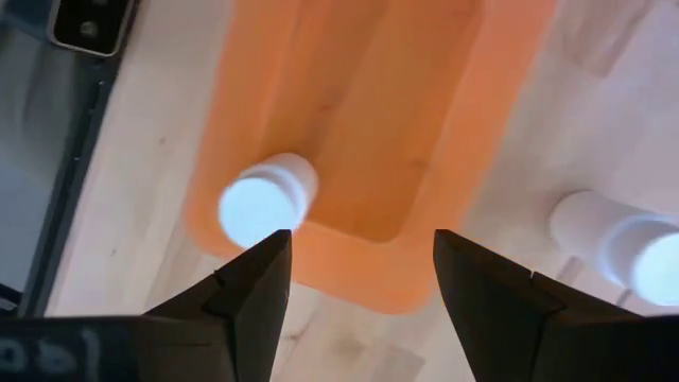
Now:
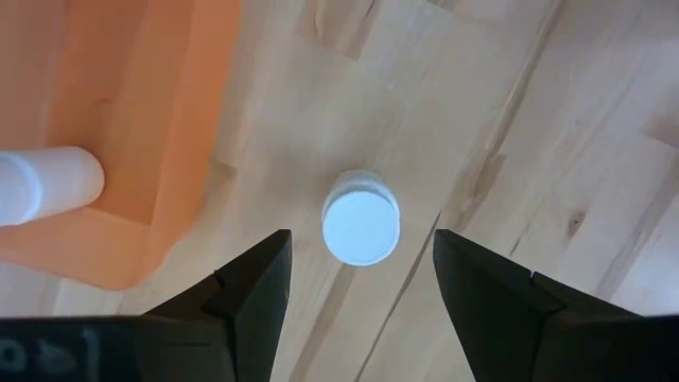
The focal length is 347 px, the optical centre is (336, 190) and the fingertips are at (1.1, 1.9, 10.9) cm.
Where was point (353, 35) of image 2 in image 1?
[606, 53]
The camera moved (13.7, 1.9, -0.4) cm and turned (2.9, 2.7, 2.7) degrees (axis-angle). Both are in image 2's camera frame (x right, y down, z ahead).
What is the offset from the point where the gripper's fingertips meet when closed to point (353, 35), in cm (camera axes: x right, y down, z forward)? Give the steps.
Same point in image 1: (606, 53)
Lens distortion: small
Corrected for the turn = (606, 53) rotated by (-2.9, -2.7, -2.7) degrees = (570, 66)
Shift in x = 570 - 353 = 217 px
Pixels from centre = 570 - 336 = 234 px
Depth = (focal length * move right - pixels from centre * move ahead) / shift = (347 * 13.7 - 234 * (-0.4)) / 217 = (4753.9 - (-93.6)) / 217 = 4847.5 / 217 = 22.3 cm
Right of the camera = (x - centre x) * depth / focal length = (353 - 336) * 22.3 / 347 = 1.1 cm
Down from the camera = (y - centre y) * depth / focal length = (35 - 190) * 22.3 / 347 = -10.0 cm
From the fingertips = (right, down, depth) - fingertips = (1.1, -10.0, 22.3) - (1.1, 1.9, 10.9) = (0.0, -11.9, 11.4) cm
Between the fingers? no
